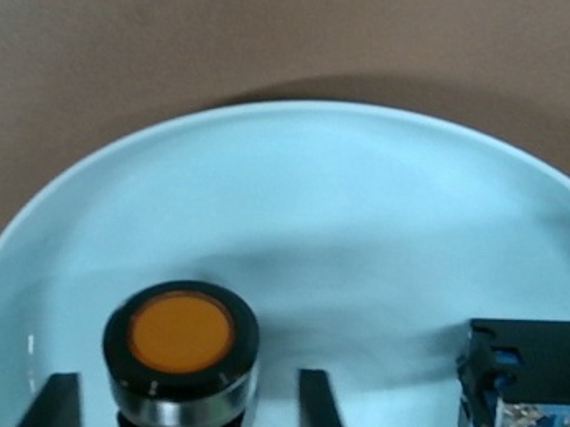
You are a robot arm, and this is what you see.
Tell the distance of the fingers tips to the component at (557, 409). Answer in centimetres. approx. 8.6 centimetres
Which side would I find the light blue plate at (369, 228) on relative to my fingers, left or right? right
